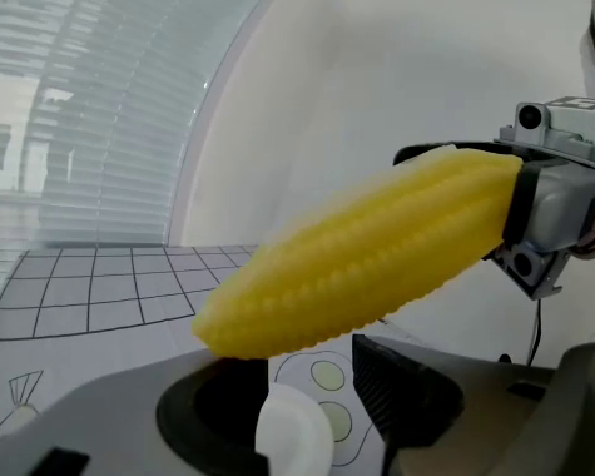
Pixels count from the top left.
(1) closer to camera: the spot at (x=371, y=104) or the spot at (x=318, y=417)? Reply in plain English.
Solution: The spot at (x=318, y=417), by the look of it.
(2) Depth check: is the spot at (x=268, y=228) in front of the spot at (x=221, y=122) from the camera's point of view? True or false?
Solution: false
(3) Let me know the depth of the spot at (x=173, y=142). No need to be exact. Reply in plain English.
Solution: Approximately 32 cm.
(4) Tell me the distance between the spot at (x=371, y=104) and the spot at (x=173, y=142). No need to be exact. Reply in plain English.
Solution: Around 48 cm, point to point.
